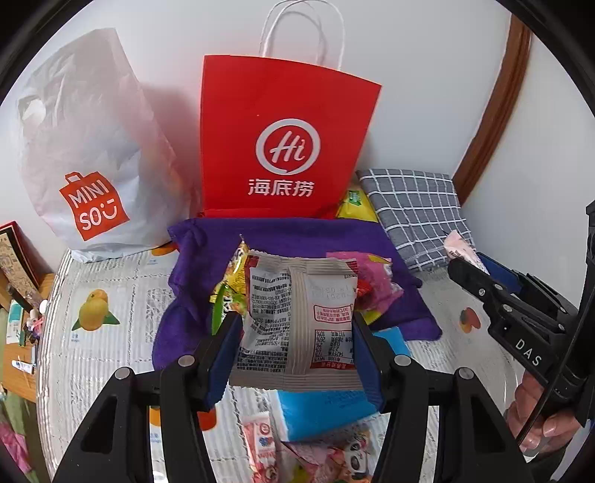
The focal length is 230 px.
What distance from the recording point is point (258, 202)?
333 mm

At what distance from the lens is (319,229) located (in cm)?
37.8

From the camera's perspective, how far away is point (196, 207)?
0.349 m

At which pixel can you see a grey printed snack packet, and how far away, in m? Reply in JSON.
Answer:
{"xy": [298, 320], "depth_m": 0.102}

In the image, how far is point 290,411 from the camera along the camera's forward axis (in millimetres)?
162

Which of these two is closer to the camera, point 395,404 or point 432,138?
point 395,404

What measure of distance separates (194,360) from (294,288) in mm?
60

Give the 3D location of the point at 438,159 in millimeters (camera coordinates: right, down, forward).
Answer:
(389, -265, 479)

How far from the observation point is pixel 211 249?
32.1cm

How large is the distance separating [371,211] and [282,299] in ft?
1.171

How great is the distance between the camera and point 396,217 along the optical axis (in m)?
0.401

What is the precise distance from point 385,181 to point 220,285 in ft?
1.243

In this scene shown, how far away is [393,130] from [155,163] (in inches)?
17.66

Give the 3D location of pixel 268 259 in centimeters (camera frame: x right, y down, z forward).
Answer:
(-1.3, 0.0, 12.1)

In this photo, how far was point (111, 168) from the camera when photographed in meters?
0.176

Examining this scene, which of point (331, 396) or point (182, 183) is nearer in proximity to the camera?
point (331, 396)

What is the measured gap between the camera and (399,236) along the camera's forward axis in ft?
1.245

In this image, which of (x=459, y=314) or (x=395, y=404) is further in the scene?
(x=459, y=314)
